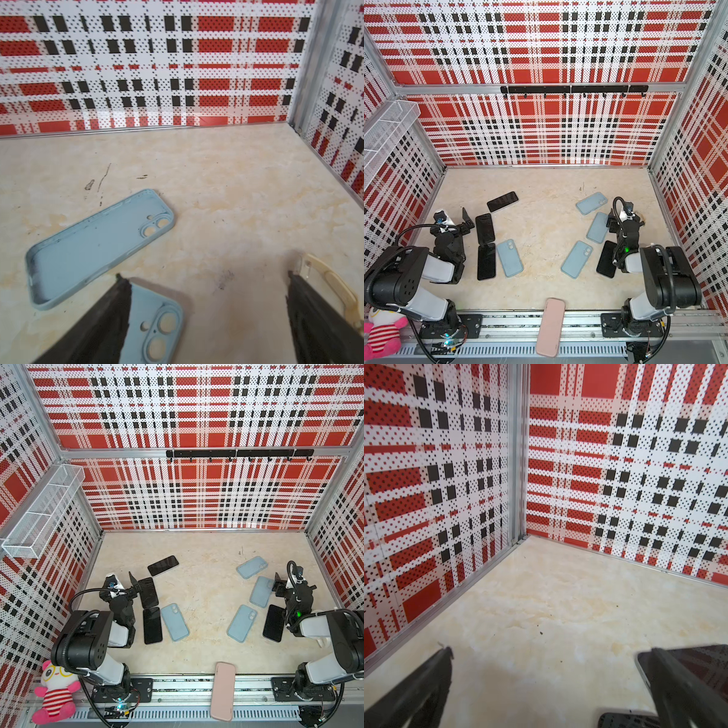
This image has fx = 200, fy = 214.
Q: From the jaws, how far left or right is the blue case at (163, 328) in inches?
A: Left 1.5 inches
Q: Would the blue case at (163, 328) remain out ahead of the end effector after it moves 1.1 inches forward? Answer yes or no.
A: Yes
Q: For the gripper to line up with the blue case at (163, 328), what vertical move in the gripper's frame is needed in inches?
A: Down 4.0 inches
